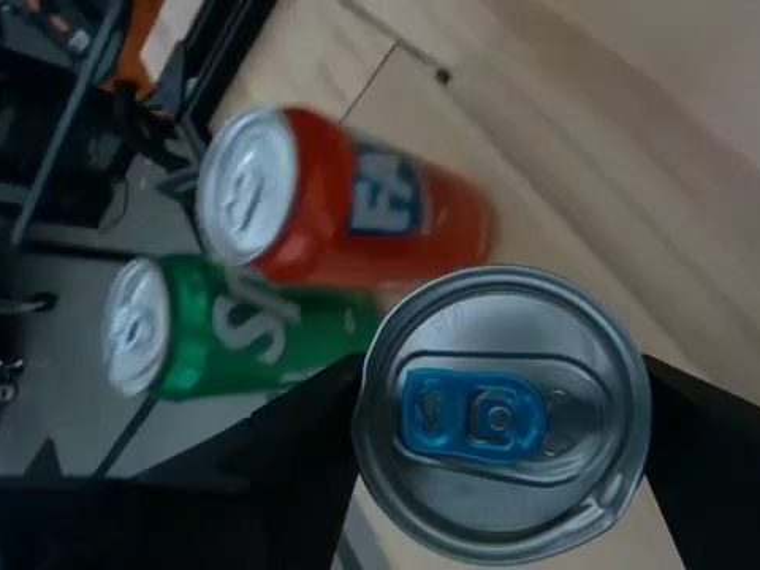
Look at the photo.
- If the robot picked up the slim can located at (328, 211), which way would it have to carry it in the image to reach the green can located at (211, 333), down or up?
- down
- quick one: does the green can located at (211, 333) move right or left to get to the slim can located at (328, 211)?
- right
